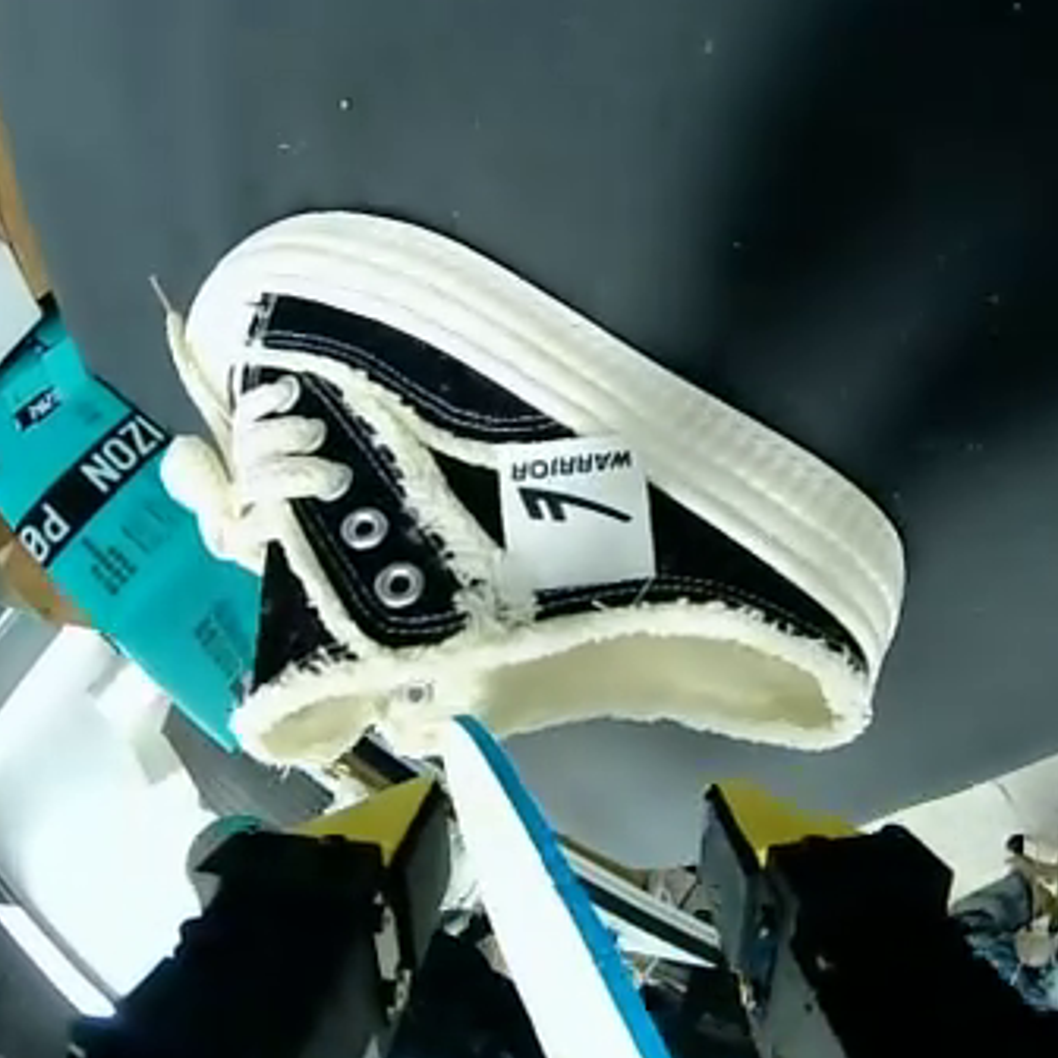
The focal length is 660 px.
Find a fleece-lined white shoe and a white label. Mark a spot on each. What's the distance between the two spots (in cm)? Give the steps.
Fleece-lined white shoe: at (495, 521), depth ≈ 14.8 cm
White label: at (571, 495), depth ≈ 14.6 cm
Offset in the image plane ≈ 1.8 cm
Depth offset = 14.8 - 14.6 = 0.2 cm
Total distance = √(offset in the image plane² + depth offset²) = √(1.8² + 0.2²) = 1.8 cm
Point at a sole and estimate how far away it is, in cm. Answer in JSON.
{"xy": [398, 275], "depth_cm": 16.8}
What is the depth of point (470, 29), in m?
0.125
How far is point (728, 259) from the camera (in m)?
0.140
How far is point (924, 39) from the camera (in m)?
0.082
